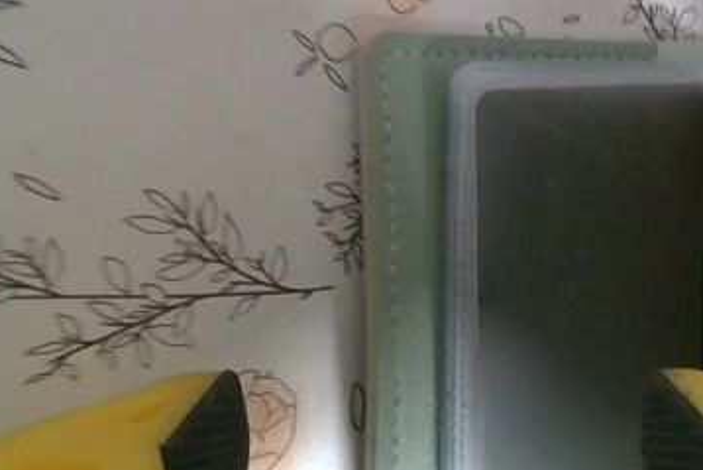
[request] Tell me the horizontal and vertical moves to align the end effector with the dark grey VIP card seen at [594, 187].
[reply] 2.5 cm right, 0.9 cm up
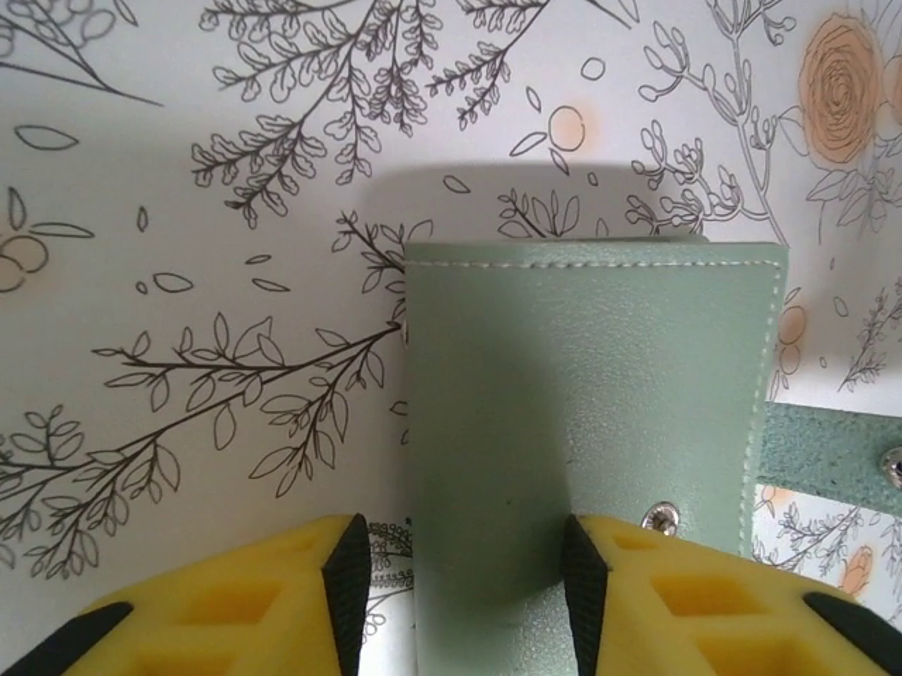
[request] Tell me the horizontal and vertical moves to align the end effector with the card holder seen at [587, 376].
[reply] 2.1 cm right, 2.5 cm up
